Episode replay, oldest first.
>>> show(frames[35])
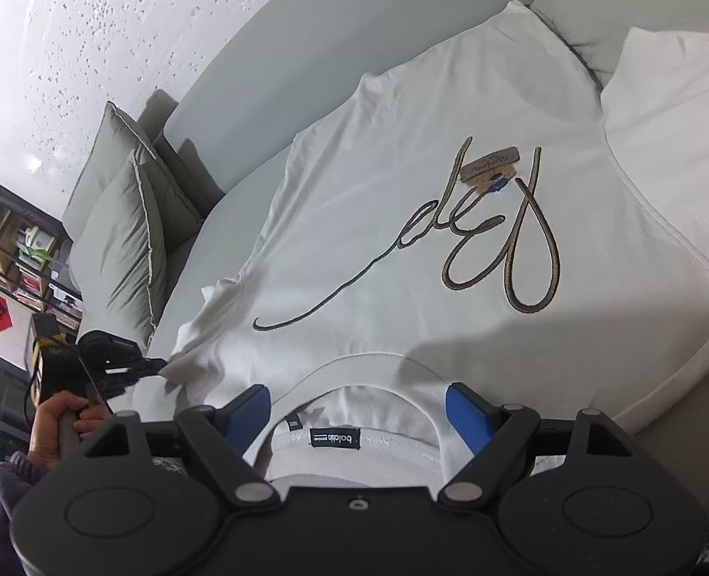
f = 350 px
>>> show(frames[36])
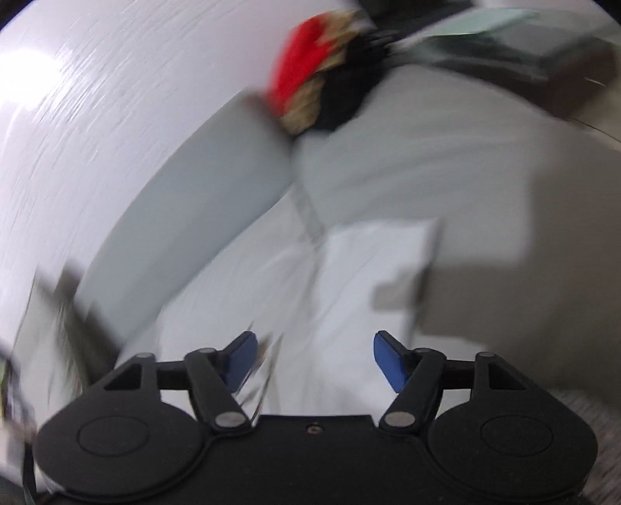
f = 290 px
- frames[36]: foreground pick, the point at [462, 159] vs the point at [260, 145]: point at [462, 159]
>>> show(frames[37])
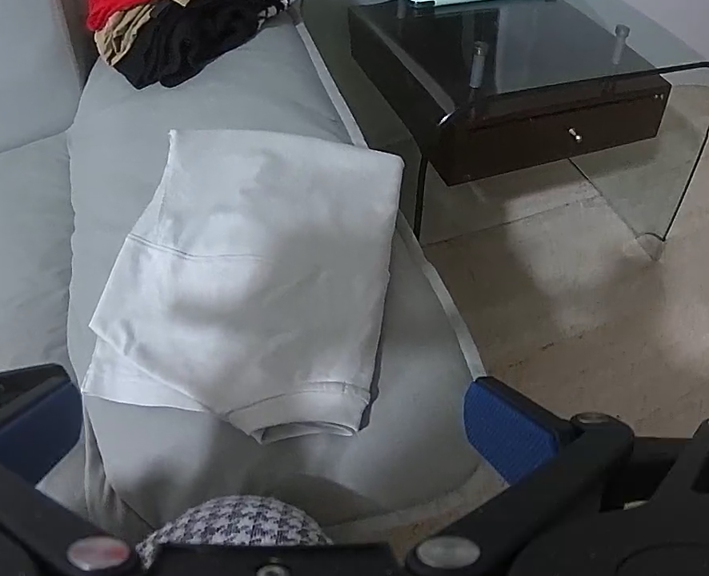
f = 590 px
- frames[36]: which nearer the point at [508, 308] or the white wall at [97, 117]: point at [508, 308]
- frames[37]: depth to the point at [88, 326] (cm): 43.7
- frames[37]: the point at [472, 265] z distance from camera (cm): 85.3
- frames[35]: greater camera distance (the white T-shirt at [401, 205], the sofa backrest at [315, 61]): sofa backrest
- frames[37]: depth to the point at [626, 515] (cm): 6.4
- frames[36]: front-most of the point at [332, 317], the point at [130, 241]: point at [332, 317]
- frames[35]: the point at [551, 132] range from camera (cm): 19.3
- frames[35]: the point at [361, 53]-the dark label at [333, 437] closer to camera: dark label at [333, 437]
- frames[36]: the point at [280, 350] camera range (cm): 27.8
